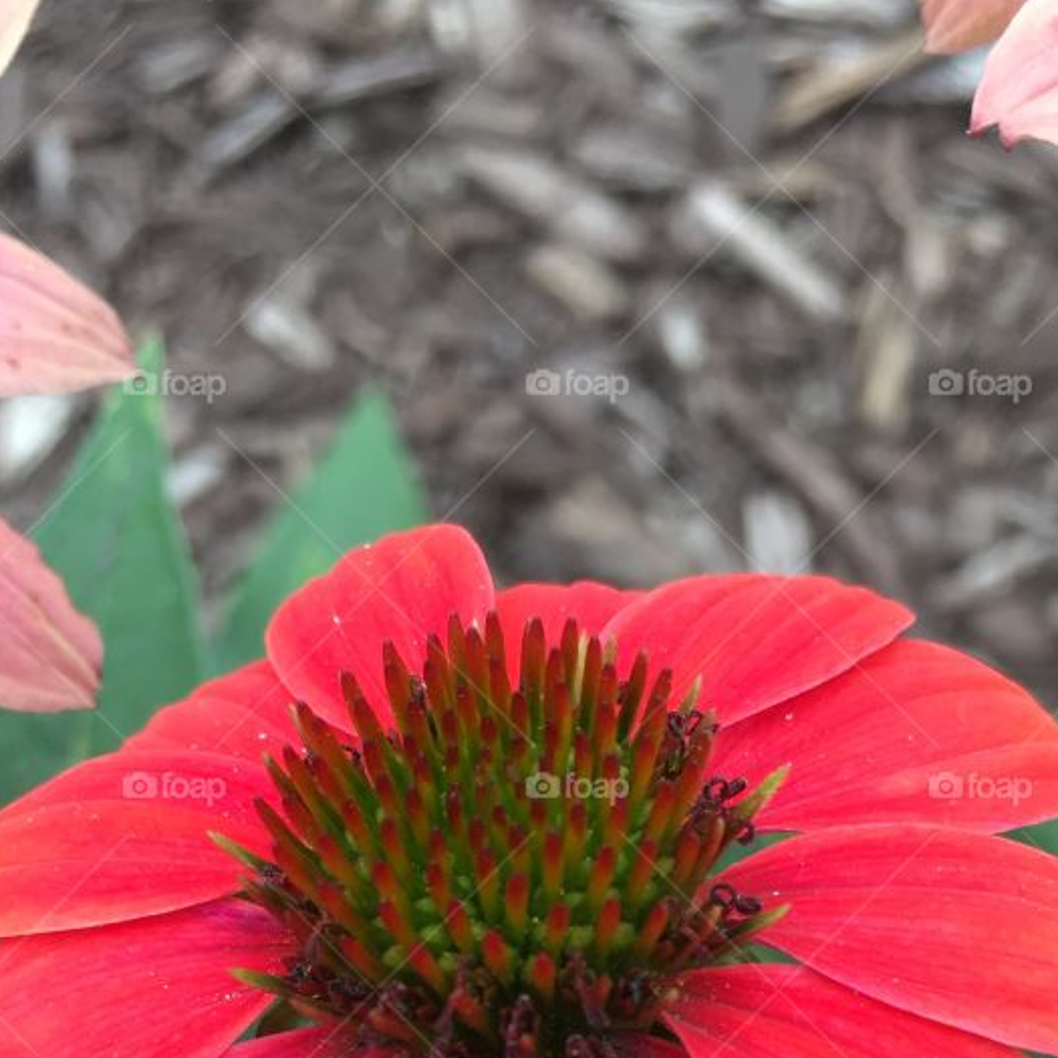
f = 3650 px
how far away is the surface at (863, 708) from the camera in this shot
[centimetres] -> 22.1 centimetres.
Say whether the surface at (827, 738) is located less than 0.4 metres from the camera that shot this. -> yes
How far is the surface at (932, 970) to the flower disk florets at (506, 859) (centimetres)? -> Best guess: 2.5 centimetres.
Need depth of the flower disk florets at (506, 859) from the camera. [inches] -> Roughly 8.1 inches from the viewpoint.
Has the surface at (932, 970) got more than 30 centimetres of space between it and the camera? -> no
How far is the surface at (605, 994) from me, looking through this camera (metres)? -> Looks like 0.207 metres.
